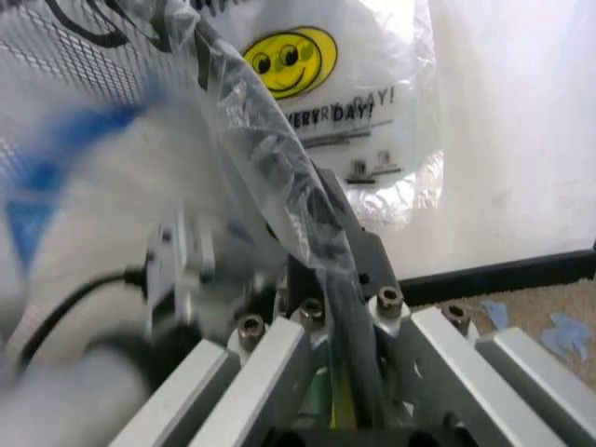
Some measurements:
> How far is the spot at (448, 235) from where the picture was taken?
524 millimeters
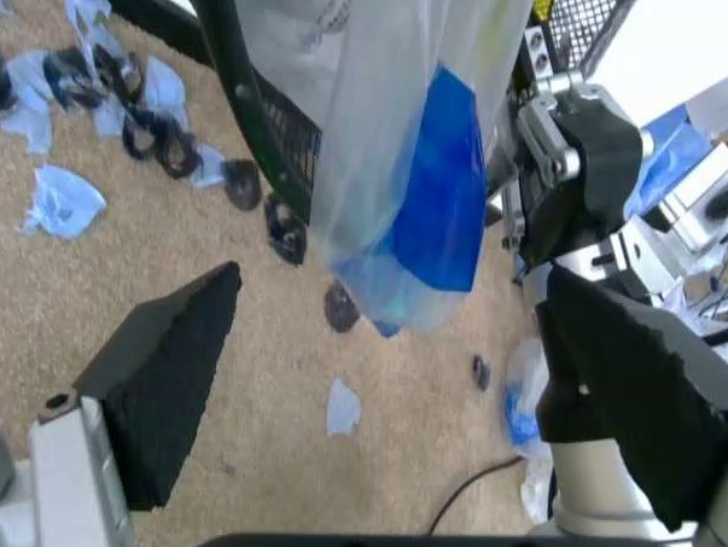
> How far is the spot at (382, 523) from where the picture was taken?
543 millimeters
